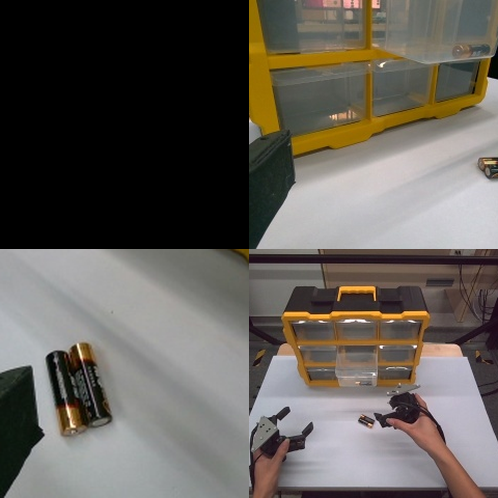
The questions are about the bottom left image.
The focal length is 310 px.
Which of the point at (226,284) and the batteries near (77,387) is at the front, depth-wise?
batteries near (77,387)

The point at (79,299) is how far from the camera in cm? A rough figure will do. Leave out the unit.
22

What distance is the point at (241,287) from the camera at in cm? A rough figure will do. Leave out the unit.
21

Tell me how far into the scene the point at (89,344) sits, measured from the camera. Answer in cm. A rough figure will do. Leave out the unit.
19

